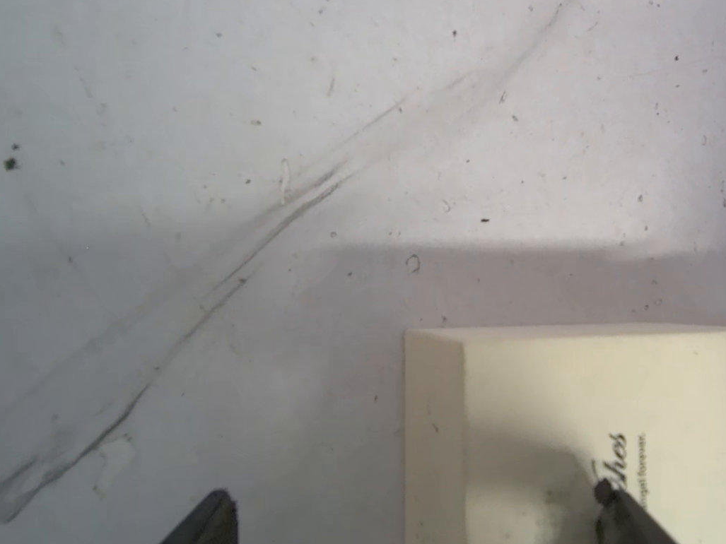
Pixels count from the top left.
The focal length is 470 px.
what is distance of the cream drawer-style jewelry box at (x=601, y=404) to the camera
(Unit: centimetres) Roughly is fine.

10 cm

what is distance of the surface at (x=16, y=322) to the camera
(Unit: centimetres) Roughly is fine.

11 cm

what is distance of the surface at (x=124, y=374) to the camera
(Unit: centimetres) Roughly is fine.

11 cm

what is distance of the surface at (x=457, y=375) to the camera
(Unit: centimetres) Roughly is fine.

9 cm

